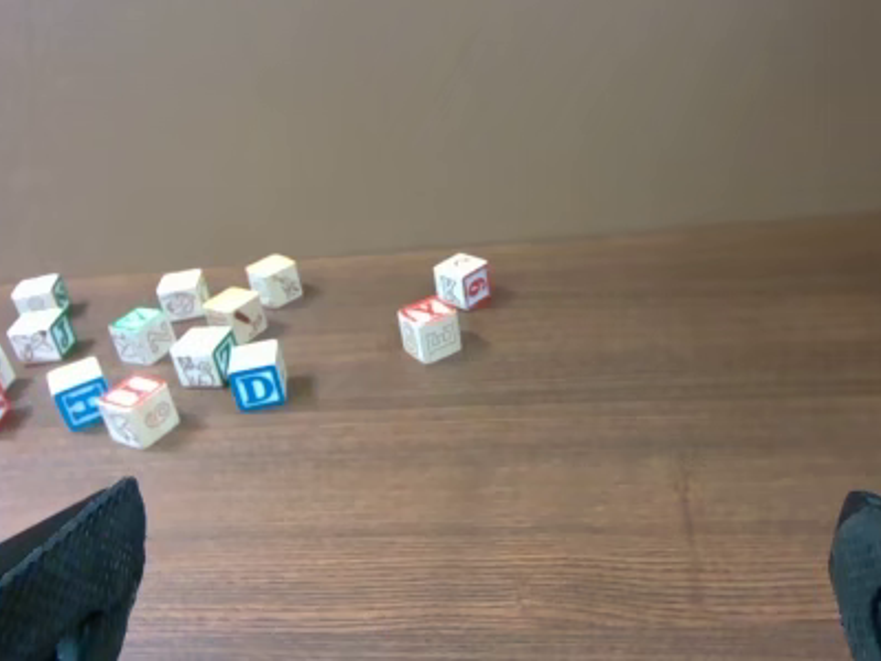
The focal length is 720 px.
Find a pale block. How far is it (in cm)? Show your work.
Position in the image: (135, 406)
Endpoints: (111, 432), (168, 389)
Size in the image = √((168 − 111)² + (432 − 389)²) = 71 px
Physical size ≈ 4.0 cm
Distance = focal length × physical size / size in the image = 720 × 4.0 / 71 = 40.6 cm
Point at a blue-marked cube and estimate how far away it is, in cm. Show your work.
Position in the image: (258, 364)
Endpoints: (251, 345), (263, 407)
Size in the image = √((263 − 251)² + (407 − 345)²) = 63 px
Physical size ≈ 4.0 cm
Distance = focal length × physical size / size in the image = 720 × 4.0 / 63 = 45.7 cm
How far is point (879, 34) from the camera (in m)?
0.55
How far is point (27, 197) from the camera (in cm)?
64.2
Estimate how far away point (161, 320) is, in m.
0.51
